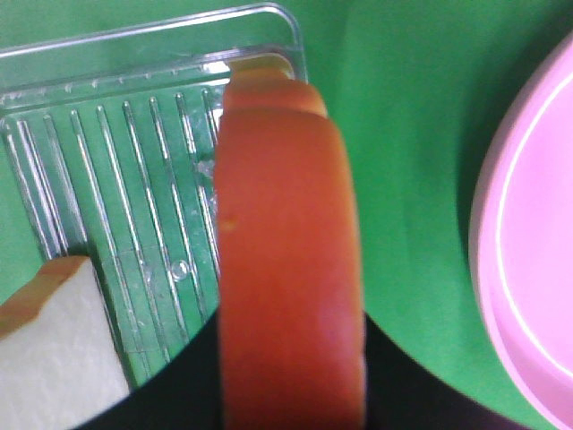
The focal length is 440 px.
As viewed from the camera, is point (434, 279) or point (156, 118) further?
point (434, 279)

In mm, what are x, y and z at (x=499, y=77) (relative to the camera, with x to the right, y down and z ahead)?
(87, -48, 180)

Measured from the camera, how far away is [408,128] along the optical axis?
0.608ft

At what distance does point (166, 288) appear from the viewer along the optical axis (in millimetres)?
204

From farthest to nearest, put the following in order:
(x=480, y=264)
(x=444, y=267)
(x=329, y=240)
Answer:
1. (x=444, y=267)
2. (x=480, y=264)
3. (x=329, y=240)

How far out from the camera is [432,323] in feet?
0.687

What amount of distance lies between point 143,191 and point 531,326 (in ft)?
0.582

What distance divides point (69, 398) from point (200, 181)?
0.321ft

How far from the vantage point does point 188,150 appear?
0.613 ft

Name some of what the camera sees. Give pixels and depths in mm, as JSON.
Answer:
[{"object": "gripped bread slice", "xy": [288, 270], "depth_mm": 59}]

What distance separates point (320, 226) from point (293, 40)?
0.434ft

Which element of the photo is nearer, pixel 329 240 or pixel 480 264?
pixel 329 240

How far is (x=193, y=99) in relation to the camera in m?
0.181

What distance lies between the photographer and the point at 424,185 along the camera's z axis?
19.2 centimetres

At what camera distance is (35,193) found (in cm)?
19.2

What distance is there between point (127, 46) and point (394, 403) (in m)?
0.163

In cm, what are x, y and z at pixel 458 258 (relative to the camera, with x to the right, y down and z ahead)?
(7.8, 2.8, 20.1)

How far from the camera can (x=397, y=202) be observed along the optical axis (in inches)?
7.63
